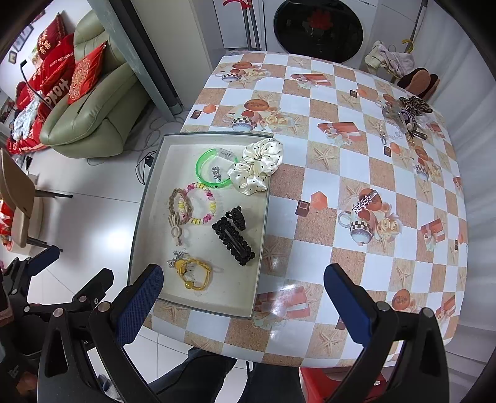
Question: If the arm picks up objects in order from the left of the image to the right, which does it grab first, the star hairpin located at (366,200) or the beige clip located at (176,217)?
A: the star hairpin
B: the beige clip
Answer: B

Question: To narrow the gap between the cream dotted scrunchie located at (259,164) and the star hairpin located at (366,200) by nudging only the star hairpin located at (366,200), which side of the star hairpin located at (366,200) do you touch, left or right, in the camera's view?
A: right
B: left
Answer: A

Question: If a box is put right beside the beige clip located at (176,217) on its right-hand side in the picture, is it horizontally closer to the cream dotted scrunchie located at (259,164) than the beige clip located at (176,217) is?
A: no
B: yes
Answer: B

